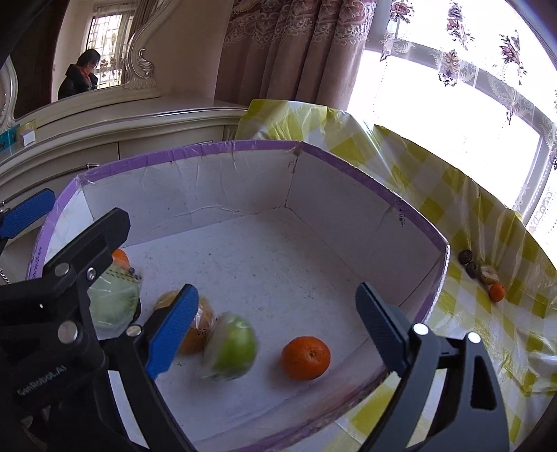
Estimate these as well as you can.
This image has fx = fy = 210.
Input: Say how much deeper the purple-rimmed box near x=414, y=216 sits than the wrapped orange fruit near x=204, y=313.
A: 1.4 cm
B: 2.9 cm
Output: B
Input: Say how much deeper pixel x=386, y=85 sits than the wrapped green fruit near x=232, y=348.
A: 68.0 cm
B: 133.5 cm
C: 34.6 cm
Output: C
Input: Say how much deeper pixel x=175, y=146 sits than pixel x=305, y=113.
A: 6.9 cm
B: 1.7 cm
C: 3.4 cm
D: 13.7 cm
Output: D
Input: Say how much deeper pixel x=335, y=72 sits than pixel x=268, y=198.
A: 5.7 cm
B: 3.6 cm
Output: A
